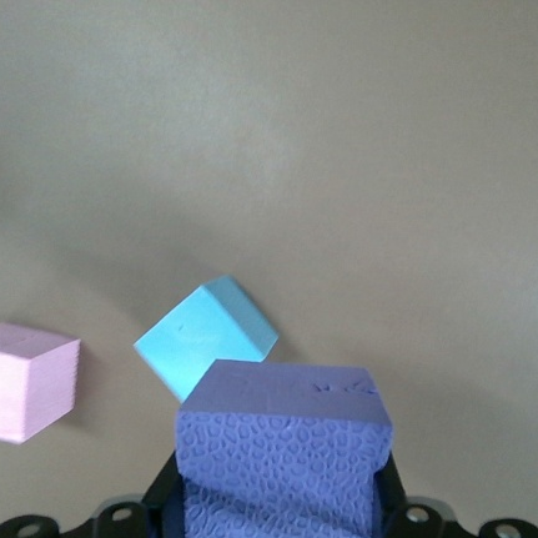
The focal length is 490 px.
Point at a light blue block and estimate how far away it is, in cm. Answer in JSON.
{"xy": [207, 336], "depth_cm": 29.8}
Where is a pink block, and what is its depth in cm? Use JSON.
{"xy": [8, 381], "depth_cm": 31.7}
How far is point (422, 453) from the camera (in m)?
0.363
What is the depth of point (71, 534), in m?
0.115
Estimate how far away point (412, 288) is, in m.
0.342
